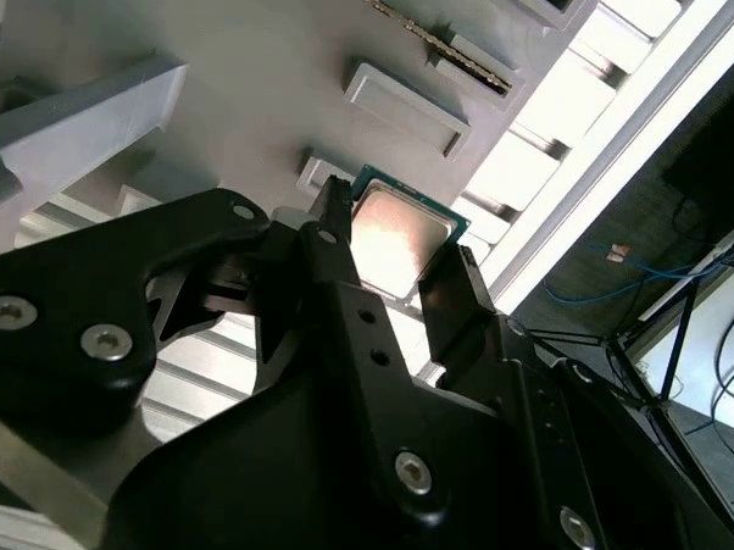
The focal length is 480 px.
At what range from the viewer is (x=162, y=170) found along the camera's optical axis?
22.6 centimetres

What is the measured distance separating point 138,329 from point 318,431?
1.18 inches

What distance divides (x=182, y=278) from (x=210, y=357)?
9.33 inches

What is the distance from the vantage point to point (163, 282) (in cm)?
8.7

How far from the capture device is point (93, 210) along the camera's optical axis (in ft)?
0.846

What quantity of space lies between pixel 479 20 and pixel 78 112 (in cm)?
15.8

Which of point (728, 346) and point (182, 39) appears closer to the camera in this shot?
point (182, 39)

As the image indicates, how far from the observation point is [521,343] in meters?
0.116

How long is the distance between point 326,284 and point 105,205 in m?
0.208

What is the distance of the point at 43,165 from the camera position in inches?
5.21

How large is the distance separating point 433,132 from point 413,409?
6.60 inches

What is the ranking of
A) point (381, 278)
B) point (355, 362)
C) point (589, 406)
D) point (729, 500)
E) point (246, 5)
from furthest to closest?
1. point (729, 500)
2. point (246, 5)
3. point (381, 278)
4. point (589, 406)
5. point (355, 362)

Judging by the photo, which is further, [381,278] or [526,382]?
[381,278]

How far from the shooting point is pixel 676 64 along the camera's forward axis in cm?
21.7

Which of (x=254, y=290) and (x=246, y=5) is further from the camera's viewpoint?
(x=246, y=5)

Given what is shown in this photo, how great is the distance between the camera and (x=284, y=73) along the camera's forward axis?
214mm

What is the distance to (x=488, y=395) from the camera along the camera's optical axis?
102 millimetres

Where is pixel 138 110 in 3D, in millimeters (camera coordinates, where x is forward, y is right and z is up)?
(186, -90, 65)

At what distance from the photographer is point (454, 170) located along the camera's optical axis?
236mm

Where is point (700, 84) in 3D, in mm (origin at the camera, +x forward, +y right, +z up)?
(221, 154, 88)

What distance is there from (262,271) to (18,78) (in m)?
0.197

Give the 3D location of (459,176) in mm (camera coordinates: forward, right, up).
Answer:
(238, 45, 49)

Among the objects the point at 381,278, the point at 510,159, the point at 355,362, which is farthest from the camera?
the point at 510,159
